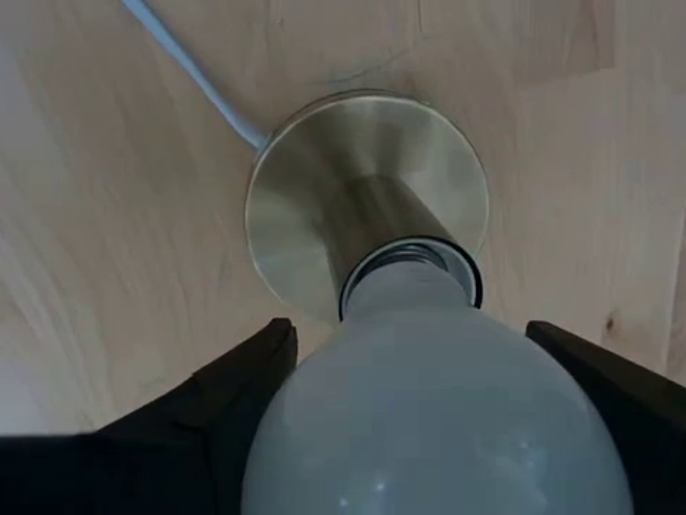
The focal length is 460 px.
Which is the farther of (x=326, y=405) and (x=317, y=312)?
(x=317, y=312)

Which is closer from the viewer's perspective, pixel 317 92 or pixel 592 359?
pixel 592 359

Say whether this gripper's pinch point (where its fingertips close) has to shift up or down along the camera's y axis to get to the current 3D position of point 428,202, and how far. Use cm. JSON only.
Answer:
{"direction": "up", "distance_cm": 4.2}

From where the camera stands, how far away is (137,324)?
7.91 inches

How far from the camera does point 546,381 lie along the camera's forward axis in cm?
6.3

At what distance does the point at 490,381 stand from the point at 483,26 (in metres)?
0.152

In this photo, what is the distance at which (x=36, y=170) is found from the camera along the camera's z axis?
0.565ft

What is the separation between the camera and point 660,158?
7.78 inches

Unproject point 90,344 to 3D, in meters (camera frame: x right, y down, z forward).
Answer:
(-0.106, 0.037, 0.202)

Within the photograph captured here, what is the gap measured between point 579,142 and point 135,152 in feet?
0.582

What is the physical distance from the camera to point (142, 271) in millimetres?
192

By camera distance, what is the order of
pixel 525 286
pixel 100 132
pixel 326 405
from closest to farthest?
pixel 326 405 → pixel 100 132 → pixel 525 286

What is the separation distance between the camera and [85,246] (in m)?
0.185

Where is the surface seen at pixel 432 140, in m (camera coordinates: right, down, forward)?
(0.034, -0.044, 0.173)

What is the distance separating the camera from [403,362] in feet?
0.211

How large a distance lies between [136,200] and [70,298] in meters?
0.051

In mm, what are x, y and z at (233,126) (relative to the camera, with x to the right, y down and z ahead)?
(-40, -48, 173)

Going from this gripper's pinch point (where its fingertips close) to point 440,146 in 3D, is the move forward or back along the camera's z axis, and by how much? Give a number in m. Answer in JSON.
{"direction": "forward", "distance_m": 0.066}

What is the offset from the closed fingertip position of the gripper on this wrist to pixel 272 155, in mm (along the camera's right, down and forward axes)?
(-43, -57, 61)

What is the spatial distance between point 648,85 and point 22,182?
24.6cm

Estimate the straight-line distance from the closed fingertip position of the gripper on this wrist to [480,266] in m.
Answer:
0.112

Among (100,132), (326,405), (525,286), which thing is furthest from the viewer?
(525,286)

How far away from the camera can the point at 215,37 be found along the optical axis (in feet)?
0.529

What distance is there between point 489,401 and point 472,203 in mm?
138

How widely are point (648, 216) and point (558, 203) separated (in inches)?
1.94

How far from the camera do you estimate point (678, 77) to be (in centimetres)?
18.4

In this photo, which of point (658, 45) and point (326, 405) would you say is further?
point (658, 45)
